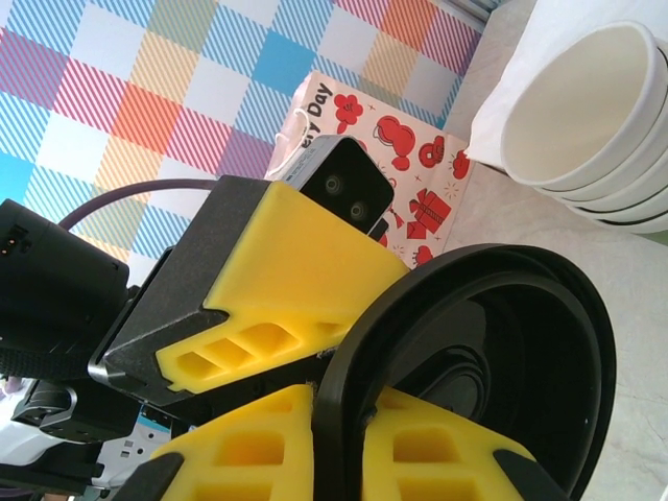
| the surface at (238,86) z distance from camera | 690 mm |
| the surface at (405,454) camera distance | 70 mm |
| the surface at (444,401) distance from viewpoint | 105 mm |
| the surface at (424,165) distance from lens | 569 mm |
| the surface at (598,337) observed depth | 111 mm |
